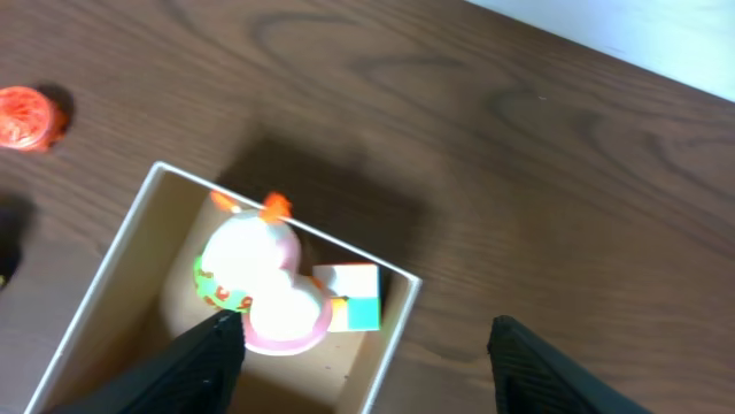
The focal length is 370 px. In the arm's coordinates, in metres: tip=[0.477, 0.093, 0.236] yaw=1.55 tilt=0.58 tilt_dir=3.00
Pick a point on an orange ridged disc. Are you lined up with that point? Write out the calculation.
Orange ridged disc: at (31, 119)
Going straight down, the gripper lands at: (345, 288)
Error right in the image ≈ -0.262 m
Error up in the image ≈ 0.134 m
Image right, in the arm's axes = (cos(yaw), sin(yaw)) = (cos(1.55), sin(1.55)) = (0.021, 1.000)
Image up, in the arm's axes = (-sin(yaw), cos(yaw)) = (-1.000, 0.021)
Move = error right * image right + error up * image up = -0.262 * (0.021, 1.000) + 0.134 * (-1.000, 0.021) = (-0.140, -0.259) m
New position = tip + move = (0.477, 0.093) + (-0.140, -0.259) = (0.337, -0.166) m
Length of the move = sqrt((-0.140)^2 + (-0.259)^2) = 0.294 m
Lined up (within 0.02 m)? 0.294 >= 0.02, so no
